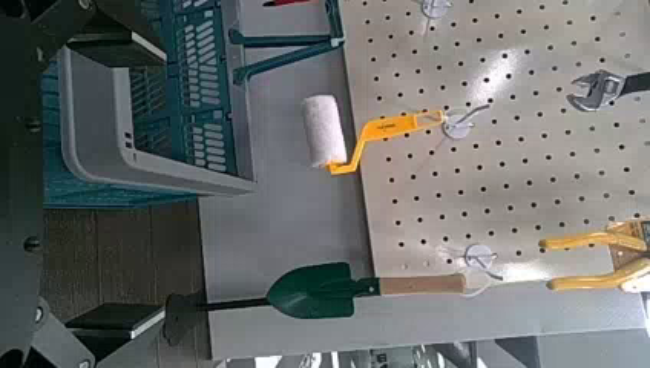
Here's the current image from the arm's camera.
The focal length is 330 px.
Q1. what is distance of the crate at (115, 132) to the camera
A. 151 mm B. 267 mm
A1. A

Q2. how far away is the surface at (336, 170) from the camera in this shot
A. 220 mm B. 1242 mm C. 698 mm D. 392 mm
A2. D

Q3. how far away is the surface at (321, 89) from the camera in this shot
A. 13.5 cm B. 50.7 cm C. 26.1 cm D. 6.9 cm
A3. B

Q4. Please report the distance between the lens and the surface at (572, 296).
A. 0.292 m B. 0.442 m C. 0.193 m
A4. B

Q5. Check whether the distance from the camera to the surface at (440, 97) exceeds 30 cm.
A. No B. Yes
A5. B

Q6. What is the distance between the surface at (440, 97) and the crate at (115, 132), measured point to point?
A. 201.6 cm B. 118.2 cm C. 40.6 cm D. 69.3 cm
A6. C

